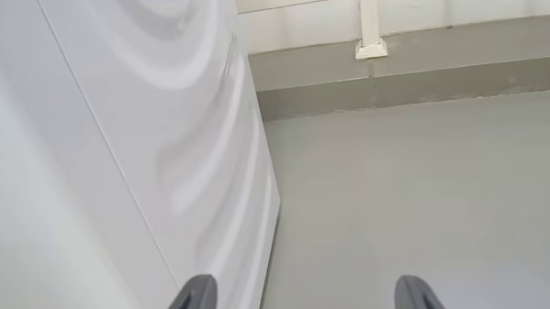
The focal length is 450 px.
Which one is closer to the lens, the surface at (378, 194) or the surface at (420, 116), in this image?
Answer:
The surface at (378, 194)
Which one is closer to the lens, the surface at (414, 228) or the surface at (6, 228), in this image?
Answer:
The surface at (6, 228)
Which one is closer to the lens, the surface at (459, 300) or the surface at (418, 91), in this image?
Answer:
The surface at (459, 300)
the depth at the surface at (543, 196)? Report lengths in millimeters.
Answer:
Around 652 mm
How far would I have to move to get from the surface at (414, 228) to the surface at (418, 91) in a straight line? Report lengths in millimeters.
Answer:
Around 395 mm
